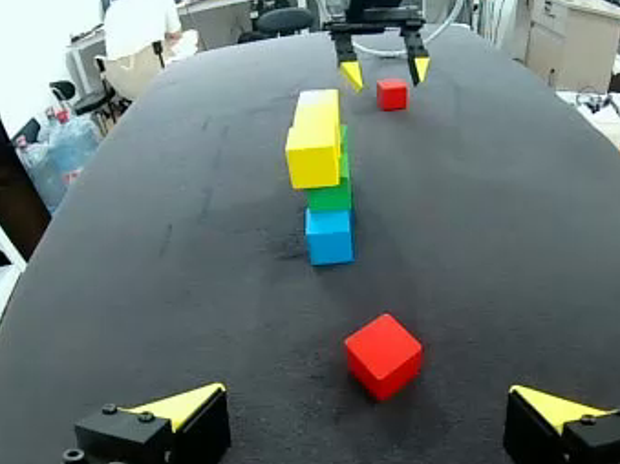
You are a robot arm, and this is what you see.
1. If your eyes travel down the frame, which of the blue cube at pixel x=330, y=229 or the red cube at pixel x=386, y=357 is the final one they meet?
the red cube
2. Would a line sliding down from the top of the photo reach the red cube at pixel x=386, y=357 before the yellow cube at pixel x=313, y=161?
no
